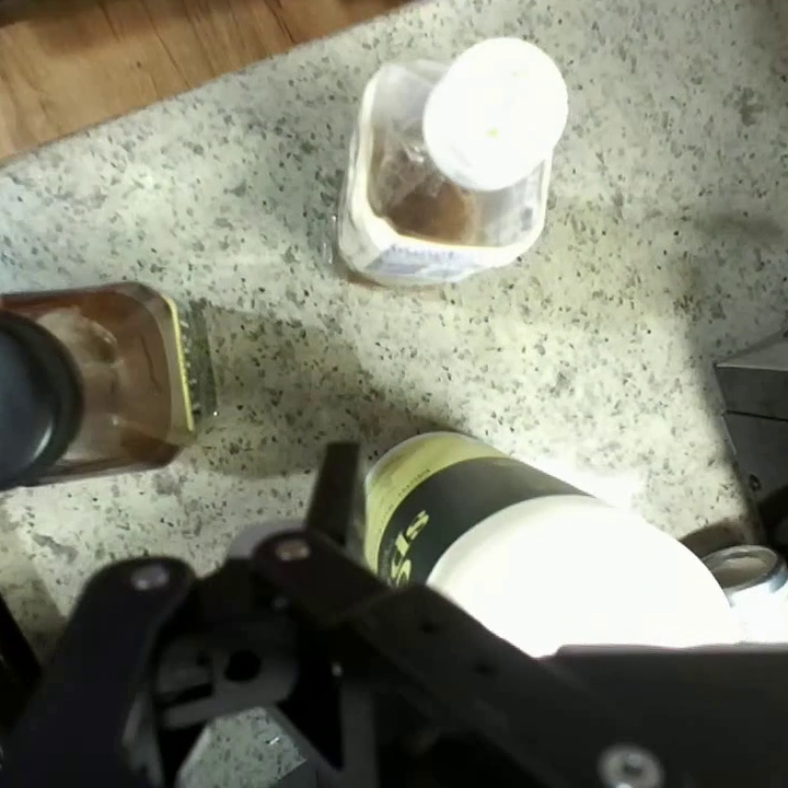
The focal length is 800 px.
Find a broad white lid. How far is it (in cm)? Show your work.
Location: (498, 100)
Edges: (449, 176), (544, 53)
Size in pixels = sqrt((544 - 449)^2 + (176 - 53)^2) = 155 px
Real size ≈ 3.6 cm
Depth = focal length * real size / size in pixels = 800 * 3.6 / 155 = 18.6 cm
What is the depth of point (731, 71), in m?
0.43
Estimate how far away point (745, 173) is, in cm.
43.1
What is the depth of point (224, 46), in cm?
117.3
